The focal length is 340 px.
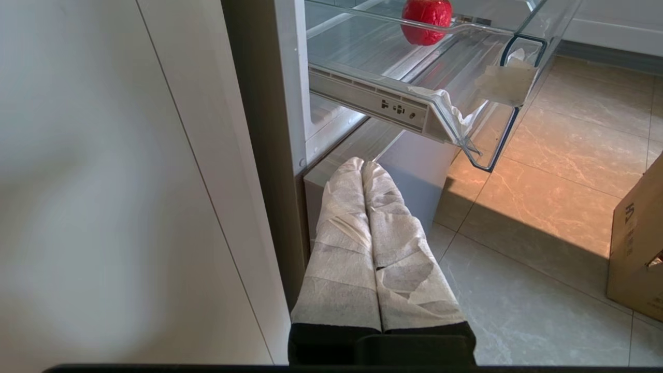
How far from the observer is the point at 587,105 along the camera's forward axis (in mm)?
1798

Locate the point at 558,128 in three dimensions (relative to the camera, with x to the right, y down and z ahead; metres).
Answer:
(1.130, -0.317, 1.672)

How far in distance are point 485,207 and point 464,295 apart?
1.365 feet

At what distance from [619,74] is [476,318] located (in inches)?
75.81

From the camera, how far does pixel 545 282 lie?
1.158 meters

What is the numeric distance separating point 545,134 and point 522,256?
2.483 feet

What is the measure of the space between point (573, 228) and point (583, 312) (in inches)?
13.47

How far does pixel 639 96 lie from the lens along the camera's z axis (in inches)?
73.11

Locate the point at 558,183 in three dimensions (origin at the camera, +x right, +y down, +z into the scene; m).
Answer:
(0.975, -0.034, 1.440)

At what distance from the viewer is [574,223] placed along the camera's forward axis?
1.311m

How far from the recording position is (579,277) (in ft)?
3.817

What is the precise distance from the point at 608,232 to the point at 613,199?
0.192 m

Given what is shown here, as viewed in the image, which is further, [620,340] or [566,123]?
[566,123]

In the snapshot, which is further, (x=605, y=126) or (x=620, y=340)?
(x=605, y=126)

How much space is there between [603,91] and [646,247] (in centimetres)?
126.5

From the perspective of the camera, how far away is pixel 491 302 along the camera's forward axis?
43.82 inches

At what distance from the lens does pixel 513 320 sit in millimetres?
1076

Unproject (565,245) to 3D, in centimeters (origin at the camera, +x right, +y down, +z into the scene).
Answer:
(87.1, 20.3, 124.8)

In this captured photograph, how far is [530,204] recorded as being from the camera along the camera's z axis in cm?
137.5

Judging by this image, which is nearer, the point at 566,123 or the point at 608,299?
the point at 608,299

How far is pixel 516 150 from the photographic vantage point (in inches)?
62.16
